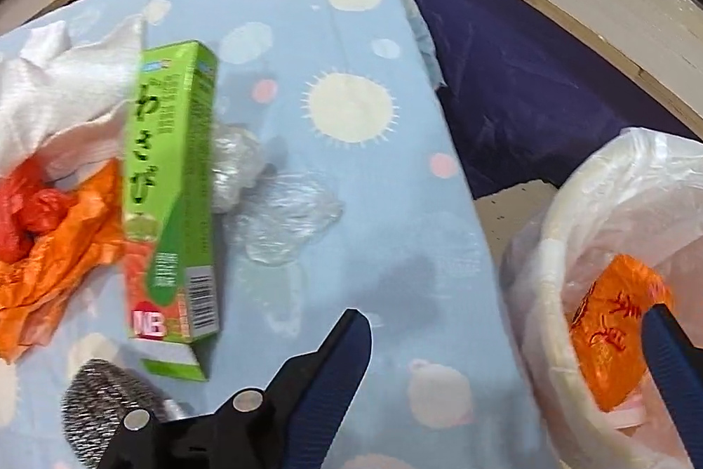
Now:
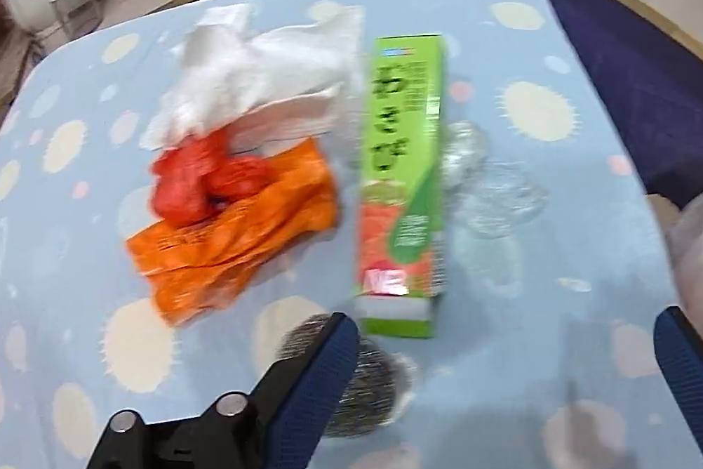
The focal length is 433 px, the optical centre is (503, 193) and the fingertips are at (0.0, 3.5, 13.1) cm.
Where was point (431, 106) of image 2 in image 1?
[182, 125]
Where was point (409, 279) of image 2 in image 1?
[166, 323]
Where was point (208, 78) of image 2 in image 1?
out of view
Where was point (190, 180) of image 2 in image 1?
[5, 218]
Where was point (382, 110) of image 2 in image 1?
[139, 134]
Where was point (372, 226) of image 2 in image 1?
[134, 264]
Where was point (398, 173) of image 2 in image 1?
[149, 206]
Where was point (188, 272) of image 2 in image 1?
[9, 313]
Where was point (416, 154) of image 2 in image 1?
[163, 184]
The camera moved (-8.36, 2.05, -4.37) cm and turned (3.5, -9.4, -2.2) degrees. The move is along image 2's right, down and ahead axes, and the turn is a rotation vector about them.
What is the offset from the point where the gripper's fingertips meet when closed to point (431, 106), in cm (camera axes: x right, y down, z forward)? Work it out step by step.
Match in image 1: (182, 125)
Lens distortion: too large to triangulate
Depth by eye ≈ 22.8 cm
Right of the camera ≈ -3.9 cm
Down from the camera ≈ -4.7 cm
Offset = (right, down, depth) - fingertips = (-3.9, -4.7, 22.8) - (0.0, 3.5, 13.1) = (-3.9, -8.2, 9.7) cm
Between the fingers? no
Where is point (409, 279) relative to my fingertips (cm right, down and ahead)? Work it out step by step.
Match in image 1: (166, 323)
Lens distortion: too large to triangulate
Depth by eye ≈ 21.2 cm
Right of the camera ≈ -4.8 cm
Down from the camera ≈ 4.3 cm
Offset = (right, down, depth) - fingertips = (-4.8, 4.3, 21.2) - (0.0, 3.5, 13.1) = (-4.8, 0.8, 8.1) cm
Between the fingers? no
